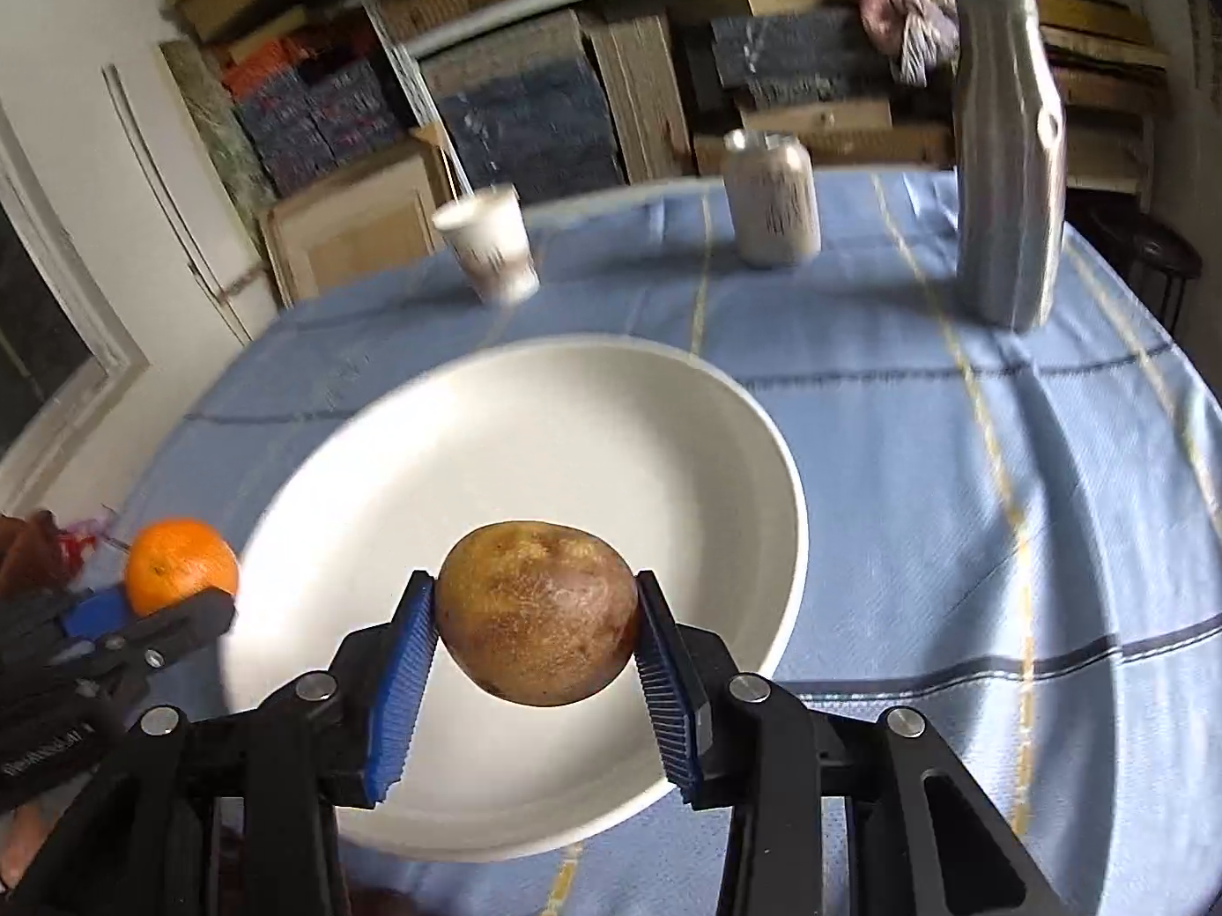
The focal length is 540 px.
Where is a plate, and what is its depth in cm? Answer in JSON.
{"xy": [627, 441], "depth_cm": 26.0}
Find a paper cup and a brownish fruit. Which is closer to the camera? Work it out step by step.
Paper cup: pixel (485, 231), depth ≈ 39.6 cm
Brownish fruit: pixel (534, 604), depth ≈ 9.7 cm
Depths: 9.7 < 39.6
Closer: brownish fruit
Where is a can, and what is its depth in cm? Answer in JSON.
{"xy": [769, 183], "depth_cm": 29.9}
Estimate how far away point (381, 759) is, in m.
0.064
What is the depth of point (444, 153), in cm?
113.7
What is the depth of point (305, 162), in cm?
133.6
